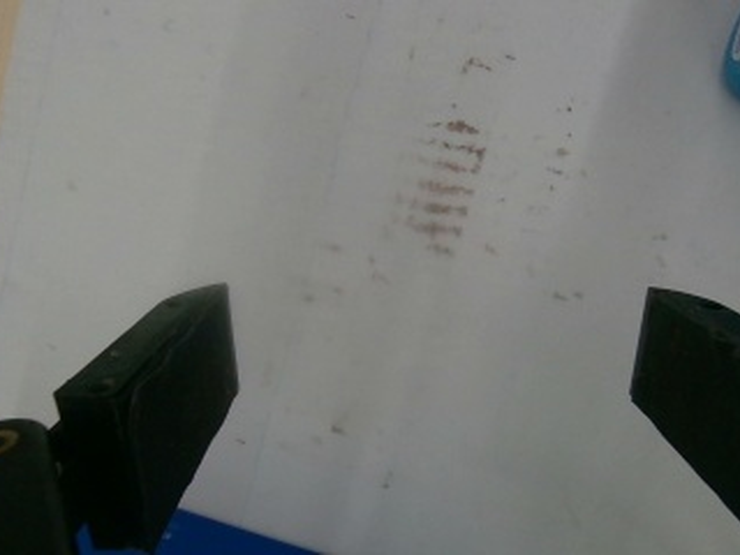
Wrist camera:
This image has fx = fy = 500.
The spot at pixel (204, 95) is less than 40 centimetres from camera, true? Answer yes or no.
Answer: yes
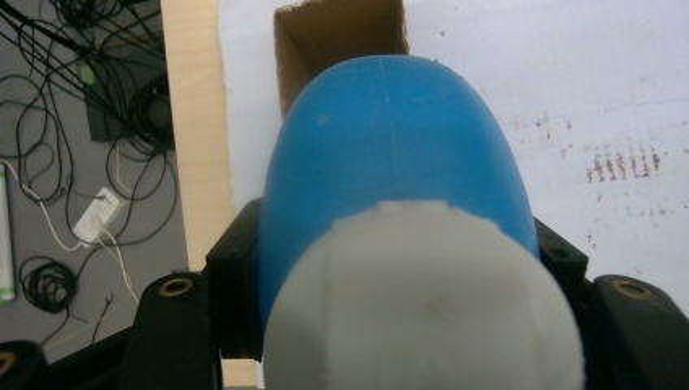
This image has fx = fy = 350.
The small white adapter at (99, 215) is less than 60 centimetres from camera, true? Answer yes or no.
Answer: no
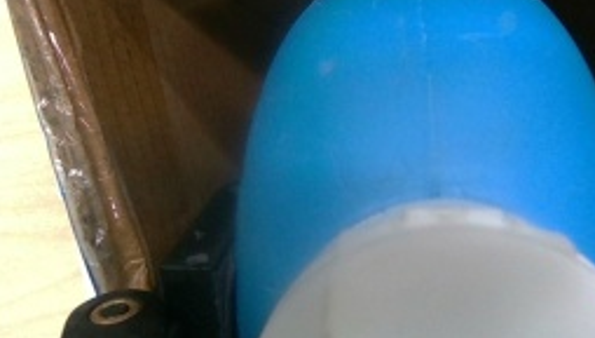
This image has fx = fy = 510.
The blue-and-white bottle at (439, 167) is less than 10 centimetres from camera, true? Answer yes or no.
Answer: yes
